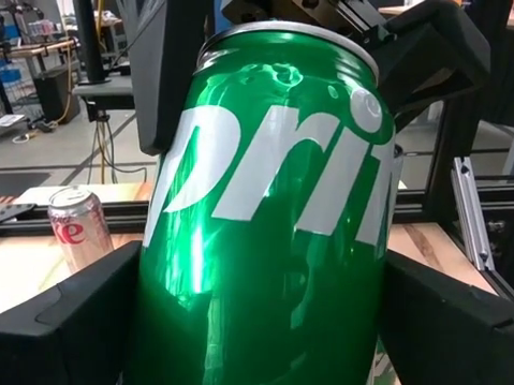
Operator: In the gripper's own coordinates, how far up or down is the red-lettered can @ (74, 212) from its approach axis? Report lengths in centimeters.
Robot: 11.0 cm down
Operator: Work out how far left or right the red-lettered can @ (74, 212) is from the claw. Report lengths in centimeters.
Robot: 19.0 cm to the left
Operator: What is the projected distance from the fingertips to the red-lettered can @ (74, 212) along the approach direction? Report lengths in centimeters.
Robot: 29.7 cm
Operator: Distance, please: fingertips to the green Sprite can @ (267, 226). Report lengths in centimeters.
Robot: 4.1 cm
